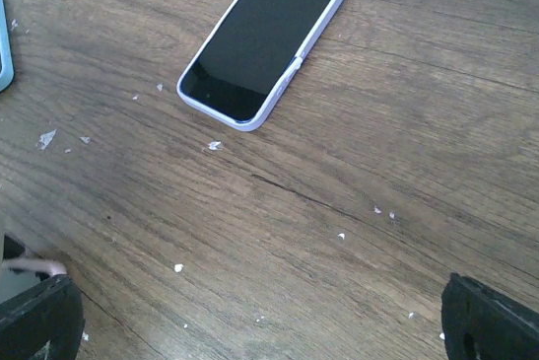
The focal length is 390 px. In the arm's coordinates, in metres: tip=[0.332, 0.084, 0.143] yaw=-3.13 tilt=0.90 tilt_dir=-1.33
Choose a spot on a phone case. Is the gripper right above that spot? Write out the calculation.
Phone case: at (250, 125)
Going straight down, the gripper lands at: (328, 319)
Offset right in the picture ~ -0.043 m
Offset up in the picture ~ 0.121 m
Picture right, in the arm's axes = (cos(yaw), sin(yaw)) = (cos(-3.13), sin(-3.13)) = (-1.000, -0.012)
Picture up, in the arm's axes = (-sin(yaw), cos(yaw)) = (0.012, -1.000)
Move = offset right * picture right + offset up * picture up = -0.043 * (-1.000, -0.012) + 0.121 * (0.012, -1.000) = (0.044, -0.120) m
Target = tip + move = (0.332, 0.084) + (0.044, -0.120) = (0.376, -0.036) m
Distance to move = sqrt(0.044**2 + (-0.120)**2) = 0.128 m
Lined up (within 0.02 m)? 0.128 >= 0.02, so no
